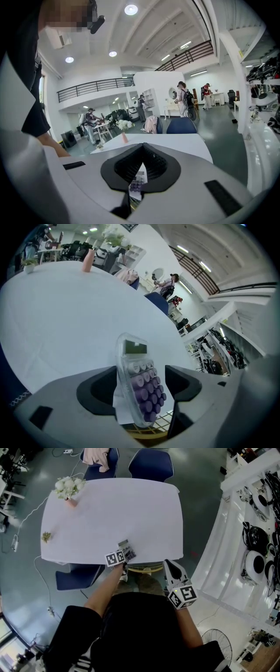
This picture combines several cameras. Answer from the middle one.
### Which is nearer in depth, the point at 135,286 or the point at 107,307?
The point at 107,307

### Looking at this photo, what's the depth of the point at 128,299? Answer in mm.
About 320 mm

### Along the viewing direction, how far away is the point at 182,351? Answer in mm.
About 412 mm

